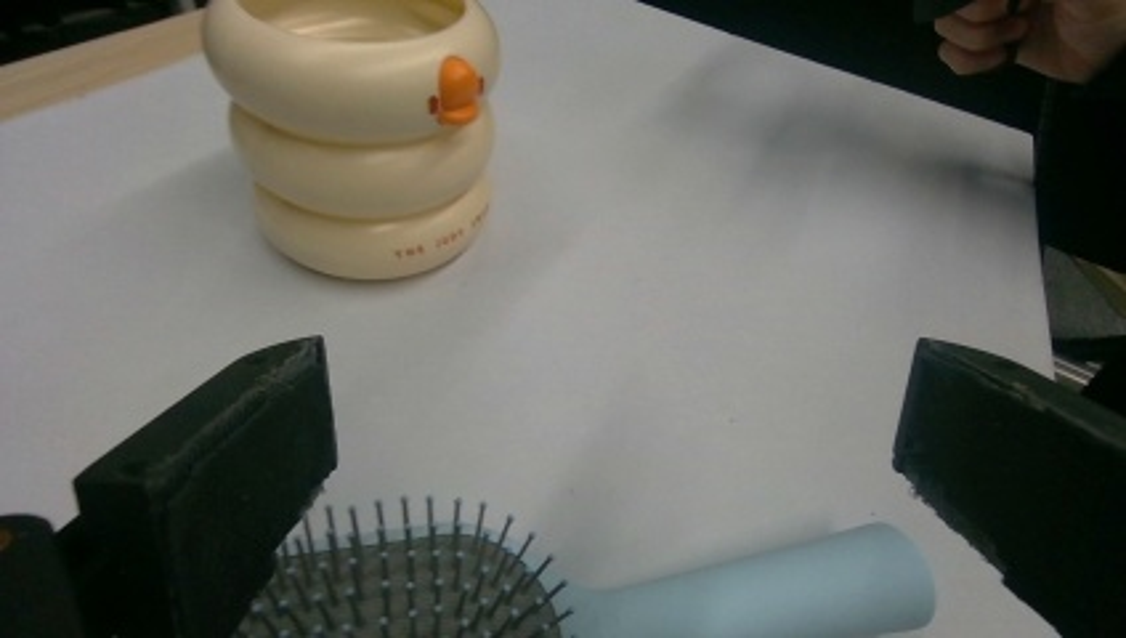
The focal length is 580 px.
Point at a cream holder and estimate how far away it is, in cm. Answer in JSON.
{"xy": [357, 131], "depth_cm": 19.2}
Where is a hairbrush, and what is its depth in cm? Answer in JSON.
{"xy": [744, 599], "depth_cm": 16.7}
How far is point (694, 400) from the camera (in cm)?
23.4
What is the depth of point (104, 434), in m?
0.186
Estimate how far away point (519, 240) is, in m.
0.283
